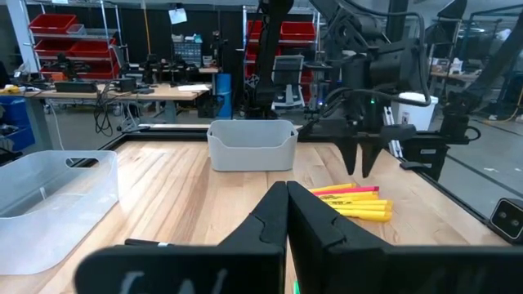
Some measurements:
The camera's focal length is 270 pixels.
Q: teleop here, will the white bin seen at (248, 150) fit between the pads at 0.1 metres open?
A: nope
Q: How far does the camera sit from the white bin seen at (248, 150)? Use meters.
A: about 0.558 metres
